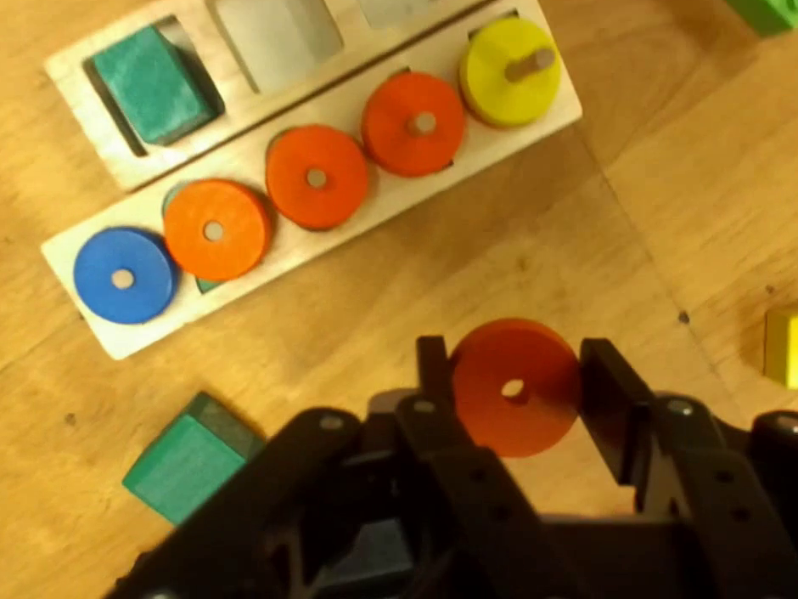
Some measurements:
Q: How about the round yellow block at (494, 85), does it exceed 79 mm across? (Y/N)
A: N
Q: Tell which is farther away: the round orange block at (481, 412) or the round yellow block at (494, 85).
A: round yellow block
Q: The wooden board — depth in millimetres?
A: 244
